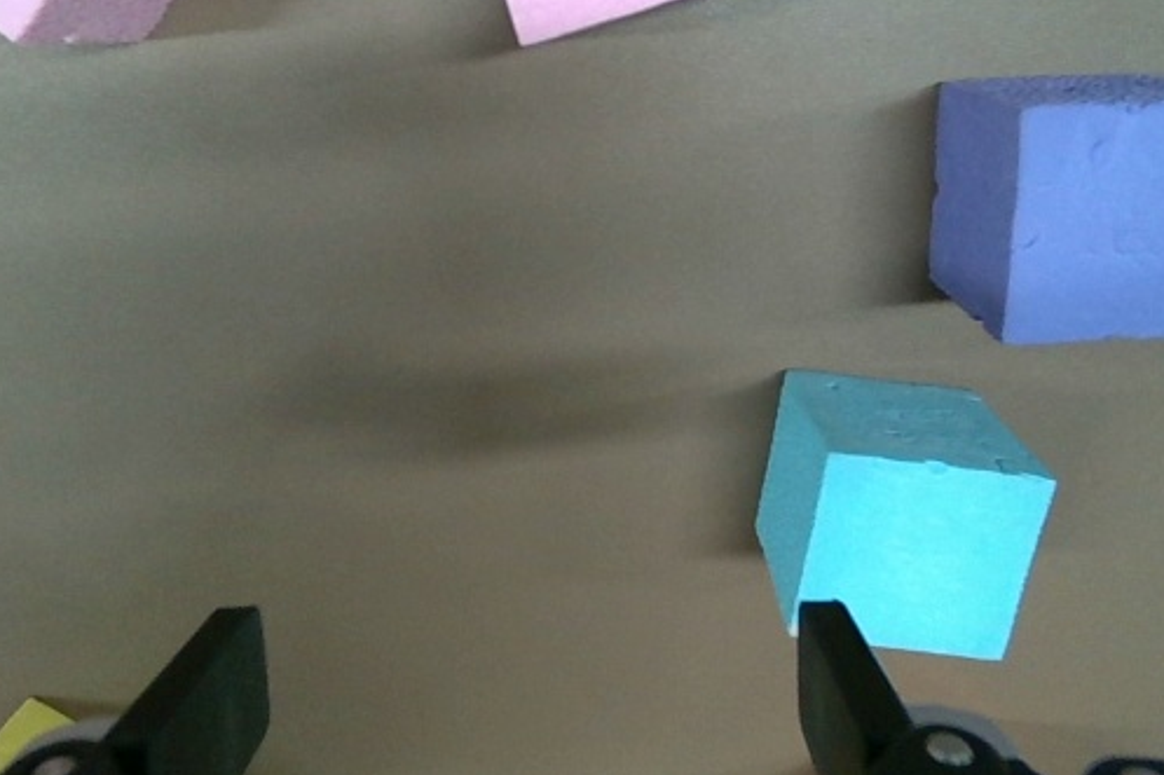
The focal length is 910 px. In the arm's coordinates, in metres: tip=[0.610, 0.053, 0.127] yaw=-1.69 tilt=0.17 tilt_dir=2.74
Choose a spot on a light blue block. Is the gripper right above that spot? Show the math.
Light blue block: pixel (905, 511)
Spot straight below the gripper: (573, 358)
Gap right in the image ~ 0.091 m
Gap up in the image ~ -0.022 m
Image right, in the arm's axes = (cos(yaw), sin(yaw)) = (cos(-1.69), sin(-1.69)) = (-0.119, -0.993)
Image up, in the arm's axes = (-sin(yaw), cos(yaw)) = (0.993, -0.119)
Move = gap right * image right + gap up * image up = 0.091 * (-0.119, -0.993) + (-0.022) * (0.993, -0.119) = (-0.033, -0.088) m
Goal = tip + move = (0.610, 0.053) + (-0.033, -0.088) = (0.577, -0.035) m
Length of the move = sqrt((-0.033)**2 + (-0.088)**2) = 0.094 m
Lined up (within 0.02 m)? 0.094 >= 0.02, so no
